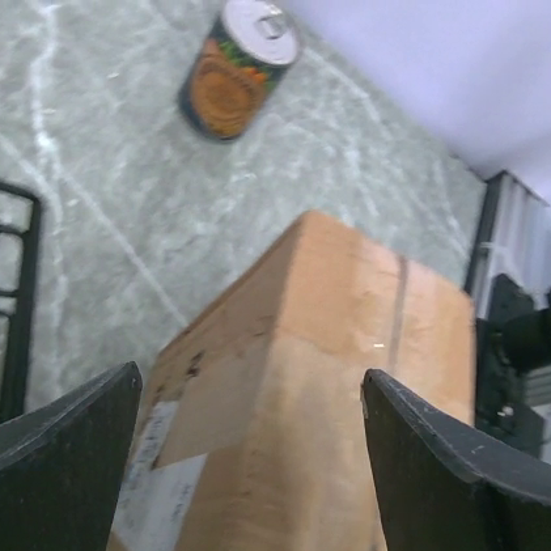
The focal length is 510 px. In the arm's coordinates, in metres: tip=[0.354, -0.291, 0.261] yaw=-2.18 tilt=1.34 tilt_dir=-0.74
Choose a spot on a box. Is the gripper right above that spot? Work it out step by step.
Box: pixel (246, 524)
Spot straight below the gripper: (94, 474)
Error right in the picture: about 0.012 m
Error up in the picture: about -0.038 m
Picture right, in the arm's axes = (cos(yaw), sin(yaw)) = (cos(-2.18), sin(-2.18)) = (-0.572, -0.820)
Picture up, in the arm's axes = (-sin(yaw), cos(yaw)) = (0.820, -0.572)
Move = error right * picture right + error up * picture up = 0.012 * (-0.572, -0.820) + (-0.038) * (0.820, -0.572) = (-0.038, 0.012) m
Goal = tip + move = (0.354, -0.291) + (-0.038, 0.012) = (0.316, -0.279) m
Distance to move = sqrt((-0.038)^2 + 0.012^2) = 0.040 m
Lined up (within 0.02 m)? 0.040 >= 0.02, so no
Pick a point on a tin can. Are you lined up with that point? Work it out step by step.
Tin can: pixel (251, 45)
Spot straight below the gripper: (94, 474)
Error right in the picture: about 0.052 m
Error up in the picture: about 0.318 m
Picture right, in the arm's axes = (cos(yaw), sin(yaw)) = (cos(-2.18), sin(-2.18)) = (-0.572, -0.820)
Picture up, in the arm's axes = (-sin(yaw), cos(yaw)) = (0.820, -0.572)
Move = error right * picture right + error up * picture up = 0.052 * (-0.572, -0.820) + 0.318 * (0.820, -0.572) = (0.231, -0.225) m
Goal = tip + move = (0.354, -0.291) + (0.231, -0.225) = (0.585, -0.516) m
Distance to move = sqrt(0.231^2 + (-0.225)^2) = 0.322 m
Lined up (within 0.02 m)? 0.322 >= 0.02, so no
